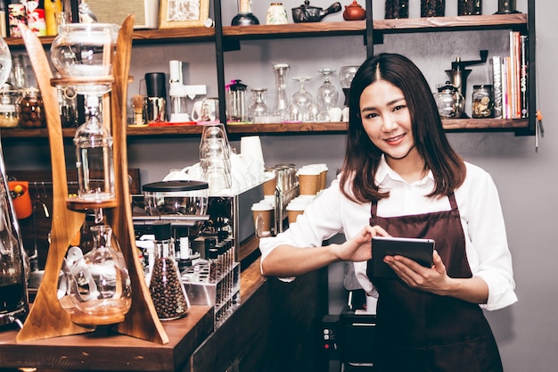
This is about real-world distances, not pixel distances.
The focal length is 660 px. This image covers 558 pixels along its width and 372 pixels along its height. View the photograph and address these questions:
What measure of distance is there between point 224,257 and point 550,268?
2180 mm

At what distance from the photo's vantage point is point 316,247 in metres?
2.02

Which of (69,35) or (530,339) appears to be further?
(530,339)

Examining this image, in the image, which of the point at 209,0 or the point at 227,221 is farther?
the point at 209,0

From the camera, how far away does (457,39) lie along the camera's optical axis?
324 cm

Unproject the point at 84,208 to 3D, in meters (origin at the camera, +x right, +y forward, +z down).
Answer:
(-0.40, 1.37, 0.05)

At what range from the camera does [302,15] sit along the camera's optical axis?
311 centimetres

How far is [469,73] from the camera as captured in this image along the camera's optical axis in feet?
10.2

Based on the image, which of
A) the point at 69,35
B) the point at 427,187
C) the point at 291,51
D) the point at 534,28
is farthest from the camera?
the point at 291,51

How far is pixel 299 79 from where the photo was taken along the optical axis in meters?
3.16

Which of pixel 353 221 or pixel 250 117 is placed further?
pixel 250 117

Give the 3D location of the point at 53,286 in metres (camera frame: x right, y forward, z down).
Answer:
(-0.49, 1.44, 0.22)

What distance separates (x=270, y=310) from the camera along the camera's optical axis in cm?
214

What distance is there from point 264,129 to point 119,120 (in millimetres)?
1748

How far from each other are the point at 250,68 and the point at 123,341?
2.26 metres

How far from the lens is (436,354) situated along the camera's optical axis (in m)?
1.89

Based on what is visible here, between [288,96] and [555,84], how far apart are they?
130cm

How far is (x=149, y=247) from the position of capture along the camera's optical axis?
1.63 meters

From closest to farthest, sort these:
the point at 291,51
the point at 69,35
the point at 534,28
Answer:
1. the point at 69,35
2. the point at 534,28
3. the point at 291,51

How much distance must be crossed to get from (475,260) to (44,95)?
4.22ft

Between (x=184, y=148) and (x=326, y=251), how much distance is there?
1785 mm

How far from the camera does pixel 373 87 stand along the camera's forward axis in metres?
1.94

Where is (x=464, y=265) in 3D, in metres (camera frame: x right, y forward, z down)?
(0.54, 1.93, 0.23)
